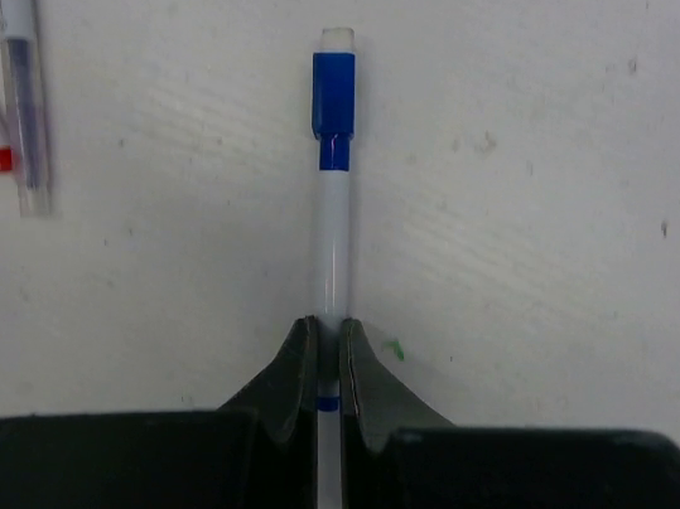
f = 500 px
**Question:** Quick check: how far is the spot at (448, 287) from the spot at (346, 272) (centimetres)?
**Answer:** roughly 3.2 cm

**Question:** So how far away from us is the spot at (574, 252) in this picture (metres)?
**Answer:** roughly 0.152 m

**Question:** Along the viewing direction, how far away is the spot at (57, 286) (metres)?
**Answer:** roughly 0.156 m

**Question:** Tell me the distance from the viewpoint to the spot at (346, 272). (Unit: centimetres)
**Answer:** roughly 14.8 cm

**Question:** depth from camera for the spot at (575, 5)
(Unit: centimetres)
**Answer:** roughly 14.8 cm

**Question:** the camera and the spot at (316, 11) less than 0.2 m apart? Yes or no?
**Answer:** yes

